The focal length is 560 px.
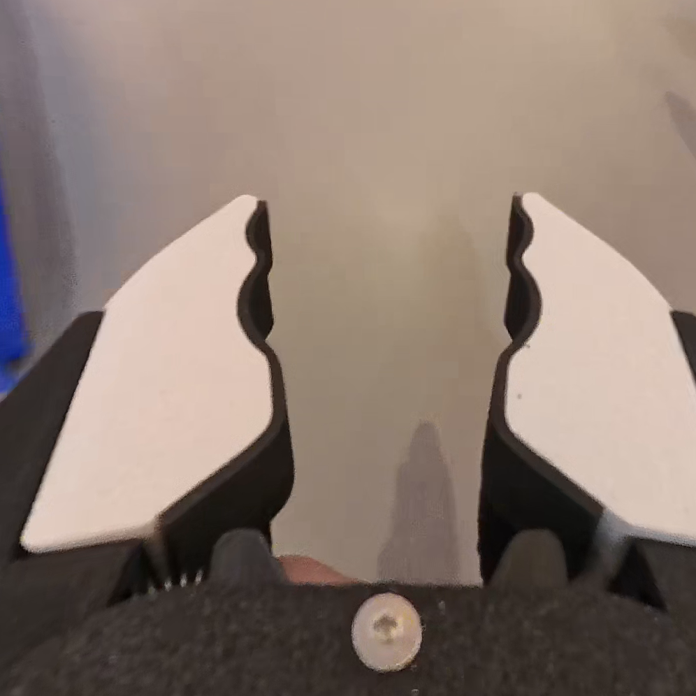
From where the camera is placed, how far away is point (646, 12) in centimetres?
26.3

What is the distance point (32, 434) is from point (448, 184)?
0.200 metres

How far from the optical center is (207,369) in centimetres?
8.4

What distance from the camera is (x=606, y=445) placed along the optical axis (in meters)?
0.070

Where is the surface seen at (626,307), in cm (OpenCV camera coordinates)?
(4.6, -0.7, 8.8)

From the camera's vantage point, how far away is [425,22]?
0.847 ft

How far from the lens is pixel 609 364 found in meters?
0.080

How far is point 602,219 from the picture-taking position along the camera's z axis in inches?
9.32

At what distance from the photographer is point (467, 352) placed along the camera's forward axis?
0.734 feet

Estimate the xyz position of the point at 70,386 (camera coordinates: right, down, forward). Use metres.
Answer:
(-0.037, 0.004, 0.083)

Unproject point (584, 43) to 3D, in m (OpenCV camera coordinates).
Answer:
(0.123, -0.157, 0.257)

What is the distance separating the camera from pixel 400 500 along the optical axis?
0.698ft

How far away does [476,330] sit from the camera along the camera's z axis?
0.740ft

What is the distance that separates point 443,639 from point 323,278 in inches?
7.26
